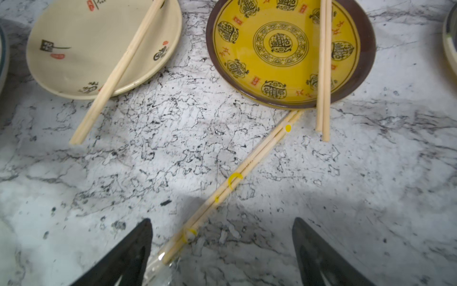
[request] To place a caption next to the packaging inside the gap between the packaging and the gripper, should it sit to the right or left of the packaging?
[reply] Right
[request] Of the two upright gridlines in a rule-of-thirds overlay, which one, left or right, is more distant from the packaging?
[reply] Right
